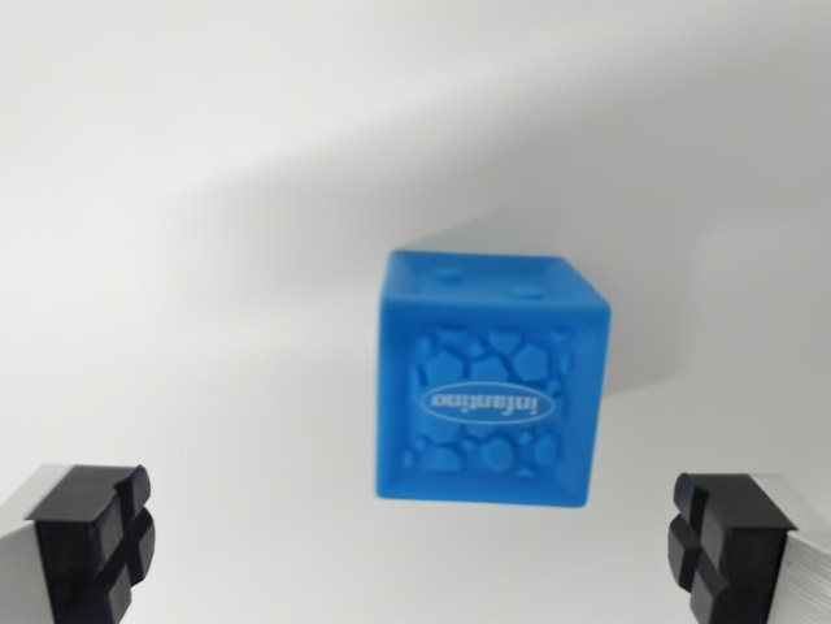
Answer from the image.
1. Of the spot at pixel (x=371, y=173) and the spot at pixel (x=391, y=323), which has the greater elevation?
the spot at pixel (x=391, y=323)
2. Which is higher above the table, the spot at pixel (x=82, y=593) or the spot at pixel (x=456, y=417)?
the spot at pixel (x=82, y=593)
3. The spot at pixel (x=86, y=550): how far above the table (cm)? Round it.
12 centimetres
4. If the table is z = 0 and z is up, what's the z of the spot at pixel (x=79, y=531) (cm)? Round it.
12 centimetres
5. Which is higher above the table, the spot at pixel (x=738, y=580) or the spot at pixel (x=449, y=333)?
the spot at pixel (x=738, y=580)
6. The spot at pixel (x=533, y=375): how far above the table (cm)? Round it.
5 centimetres
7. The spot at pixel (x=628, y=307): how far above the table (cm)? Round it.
0 centimetres
